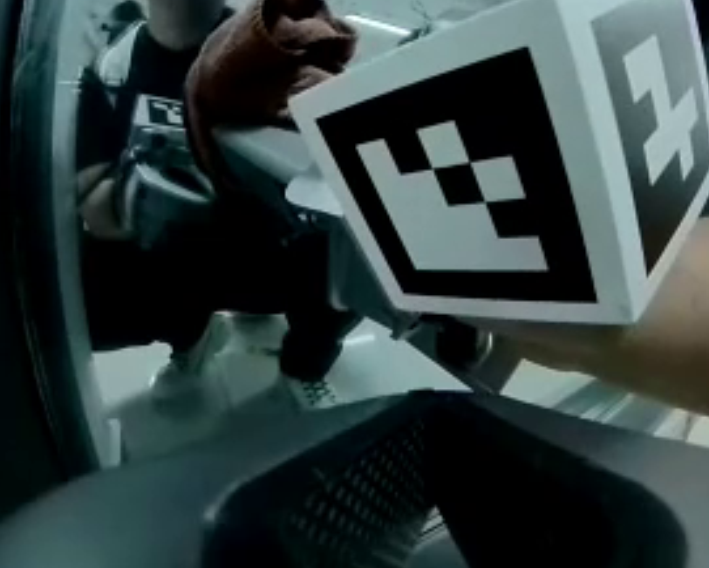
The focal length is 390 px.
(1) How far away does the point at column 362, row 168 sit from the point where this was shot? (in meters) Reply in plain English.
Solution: Relative to the camera, the point at column 362, row 168 sits at a depth of 0.101m.
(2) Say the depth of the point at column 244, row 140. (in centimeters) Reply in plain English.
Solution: From where the picture was taken, the point at column 244, row 140 is about 16.1cm away.
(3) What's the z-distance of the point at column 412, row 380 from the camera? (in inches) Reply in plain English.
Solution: In this image, the depth of the point at column 412, row 380 is roughly 40.6in.
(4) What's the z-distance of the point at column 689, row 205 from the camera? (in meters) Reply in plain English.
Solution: In this image, the depth of the point at column 689, row 205 is roughly 0.083m.
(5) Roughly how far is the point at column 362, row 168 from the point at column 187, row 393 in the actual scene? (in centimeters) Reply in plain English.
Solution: Measured in 3D, the distance from the point at column 362, row 168 to the point at column 187, row 393 is 100.2cm.
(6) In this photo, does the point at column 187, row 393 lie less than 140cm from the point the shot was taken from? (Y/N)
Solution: Y
